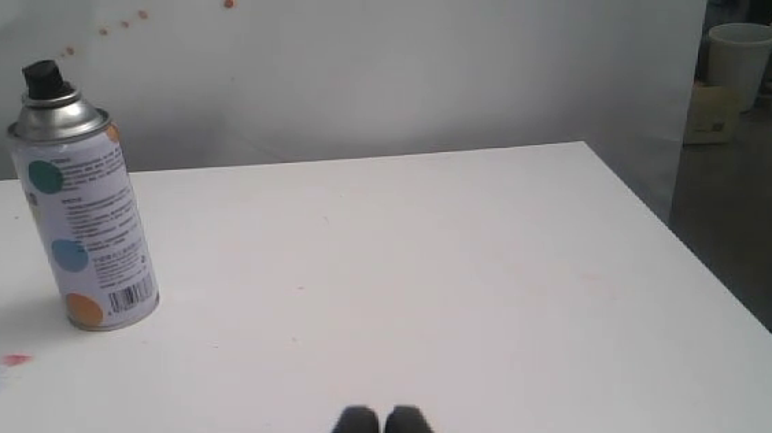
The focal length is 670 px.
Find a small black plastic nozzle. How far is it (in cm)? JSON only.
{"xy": [47, 85], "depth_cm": 38.7}
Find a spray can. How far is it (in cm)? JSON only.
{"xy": [65, 150], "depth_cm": 38.7}
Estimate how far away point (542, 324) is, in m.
0.452
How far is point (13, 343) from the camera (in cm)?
44.7
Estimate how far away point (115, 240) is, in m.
0.430
